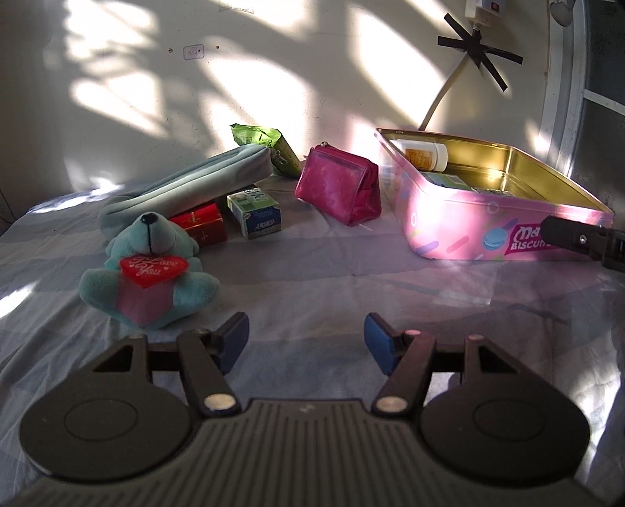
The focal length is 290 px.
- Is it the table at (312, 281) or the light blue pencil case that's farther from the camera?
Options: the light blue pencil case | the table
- the light blue pencil case
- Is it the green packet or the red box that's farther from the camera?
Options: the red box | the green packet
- the green packet
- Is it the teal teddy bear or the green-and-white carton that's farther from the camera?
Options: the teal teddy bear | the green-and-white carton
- the green-and-white carton
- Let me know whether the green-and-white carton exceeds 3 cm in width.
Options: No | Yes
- Yes
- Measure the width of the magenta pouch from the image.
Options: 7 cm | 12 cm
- 7 cm
